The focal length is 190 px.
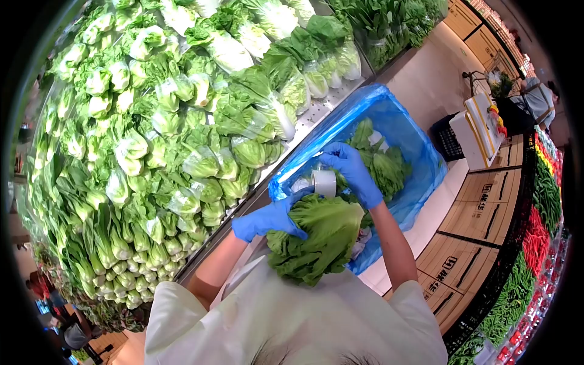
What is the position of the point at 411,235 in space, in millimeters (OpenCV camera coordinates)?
(1174, 468, 1492)

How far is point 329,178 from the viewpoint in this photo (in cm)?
35.7

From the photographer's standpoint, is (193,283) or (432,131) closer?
(193,283)

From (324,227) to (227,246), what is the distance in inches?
7.43

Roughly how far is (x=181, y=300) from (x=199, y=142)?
1.218 feet

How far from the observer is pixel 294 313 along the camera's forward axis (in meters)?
0.221

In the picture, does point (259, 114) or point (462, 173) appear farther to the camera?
point (462, 173)

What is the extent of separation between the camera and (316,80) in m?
0.561

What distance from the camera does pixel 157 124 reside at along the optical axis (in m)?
0.393

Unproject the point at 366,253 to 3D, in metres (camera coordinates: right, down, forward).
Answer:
(0.277, 0.243, 0.615)

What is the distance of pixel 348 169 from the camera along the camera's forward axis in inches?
13.11

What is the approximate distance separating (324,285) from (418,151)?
674mm

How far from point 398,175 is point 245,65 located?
68.4 cm

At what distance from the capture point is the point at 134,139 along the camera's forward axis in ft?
1.162

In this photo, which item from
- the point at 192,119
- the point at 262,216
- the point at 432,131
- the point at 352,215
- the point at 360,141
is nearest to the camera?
the point at 352,215

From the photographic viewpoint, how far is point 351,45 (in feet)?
1.679

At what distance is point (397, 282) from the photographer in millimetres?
306

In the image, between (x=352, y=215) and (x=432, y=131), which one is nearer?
(x=352, y=215)

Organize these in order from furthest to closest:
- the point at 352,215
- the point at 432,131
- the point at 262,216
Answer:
the point at 432,131
the point at 262,216
the point at 352,215

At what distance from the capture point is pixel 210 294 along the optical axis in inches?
12.31

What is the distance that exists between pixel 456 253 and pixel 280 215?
1.571m

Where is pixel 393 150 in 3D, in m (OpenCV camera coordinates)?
(0.472, -0.166, 0.755)

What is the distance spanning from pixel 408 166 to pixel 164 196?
97.0 cm
